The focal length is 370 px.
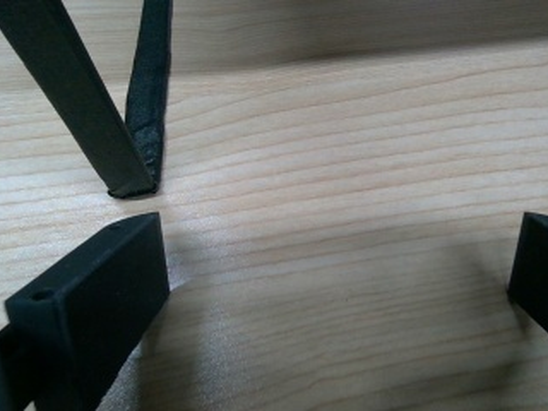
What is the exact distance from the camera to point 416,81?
18.7 cm

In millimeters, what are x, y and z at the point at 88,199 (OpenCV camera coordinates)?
(-74, -2, 153)

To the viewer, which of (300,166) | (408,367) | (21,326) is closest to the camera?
(21,326)

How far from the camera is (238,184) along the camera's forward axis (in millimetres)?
158

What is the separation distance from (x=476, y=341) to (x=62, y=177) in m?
0.170

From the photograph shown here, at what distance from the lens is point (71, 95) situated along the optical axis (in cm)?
11.7

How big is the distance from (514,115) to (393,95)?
58mm

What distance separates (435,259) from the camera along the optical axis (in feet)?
0.439

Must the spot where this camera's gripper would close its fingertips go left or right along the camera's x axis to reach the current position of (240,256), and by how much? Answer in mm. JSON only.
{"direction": "left", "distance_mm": 30}

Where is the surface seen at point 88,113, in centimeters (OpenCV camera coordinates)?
(-5.9, -2.9, 12.3)

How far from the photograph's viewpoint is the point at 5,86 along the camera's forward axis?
0.644ft

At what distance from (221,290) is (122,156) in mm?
60

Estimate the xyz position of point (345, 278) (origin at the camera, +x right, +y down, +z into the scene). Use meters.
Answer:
(0.026, 0.026, 0.132)

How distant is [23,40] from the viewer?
0.104m

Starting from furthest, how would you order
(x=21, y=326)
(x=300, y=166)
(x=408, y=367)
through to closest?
(x=300, y=166)
(x=408, y=367)
(x=21, y=326)

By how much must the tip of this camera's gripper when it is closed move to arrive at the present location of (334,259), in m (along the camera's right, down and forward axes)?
(0.005, 0.012, 0.024)

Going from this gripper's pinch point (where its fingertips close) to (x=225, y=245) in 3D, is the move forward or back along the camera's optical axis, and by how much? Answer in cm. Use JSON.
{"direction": "forward", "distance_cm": 3.0}

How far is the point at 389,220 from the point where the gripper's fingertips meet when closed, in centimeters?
4.2

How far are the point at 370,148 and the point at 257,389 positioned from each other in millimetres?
107

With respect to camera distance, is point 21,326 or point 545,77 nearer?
point 21,326

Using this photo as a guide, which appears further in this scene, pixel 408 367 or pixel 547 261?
pixel 408 367

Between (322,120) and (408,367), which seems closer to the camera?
(408,367)

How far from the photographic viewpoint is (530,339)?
0.380 feet

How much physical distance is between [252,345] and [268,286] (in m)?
0.020

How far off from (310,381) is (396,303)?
39 millimetres

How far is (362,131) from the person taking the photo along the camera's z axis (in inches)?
6.66

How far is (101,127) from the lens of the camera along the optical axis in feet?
0.419
